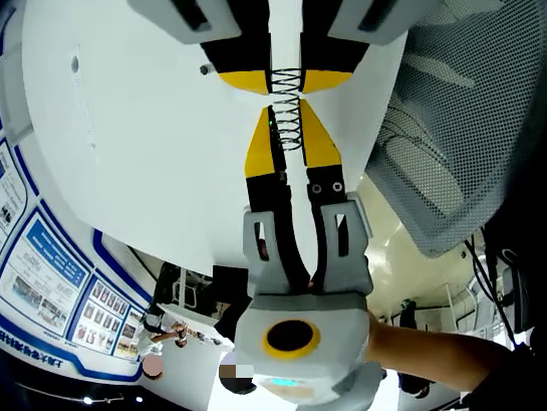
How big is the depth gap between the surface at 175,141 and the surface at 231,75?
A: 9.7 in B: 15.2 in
A
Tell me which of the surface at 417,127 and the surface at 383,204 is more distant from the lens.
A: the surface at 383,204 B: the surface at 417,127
A
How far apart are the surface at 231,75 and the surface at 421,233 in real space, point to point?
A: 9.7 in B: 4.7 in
A
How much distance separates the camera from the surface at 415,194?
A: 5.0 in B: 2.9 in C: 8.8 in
C
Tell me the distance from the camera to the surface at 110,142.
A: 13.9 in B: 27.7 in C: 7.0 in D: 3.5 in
A
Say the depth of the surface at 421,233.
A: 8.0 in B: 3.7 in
A
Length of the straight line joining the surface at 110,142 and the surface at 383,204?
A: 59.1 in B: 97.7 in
A
